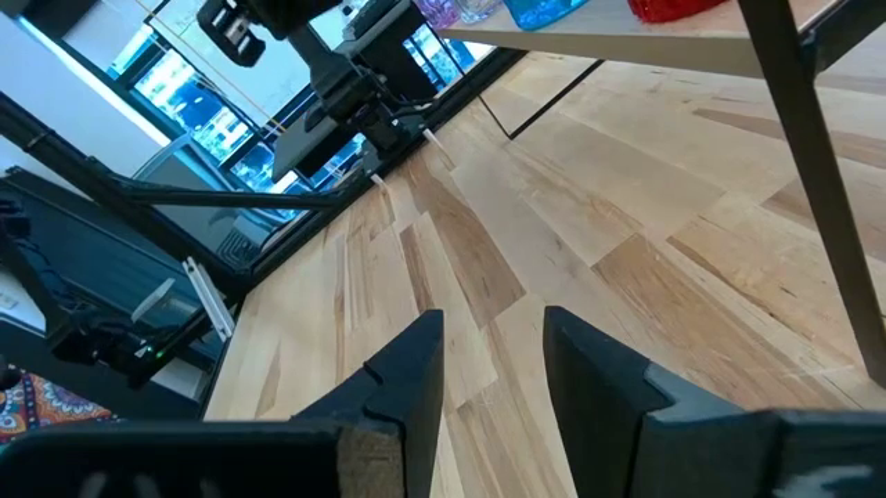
Q: Is the gripper pointing at the blue vase at (530, 21) tightly enough, meaning within 4.2 centimeters? (yes/no)
A: no
Q: How far is it, along the gripper's heading, from the fingertips to the blue vase at (530, 21)?
A: approx. 14.2 centimeters
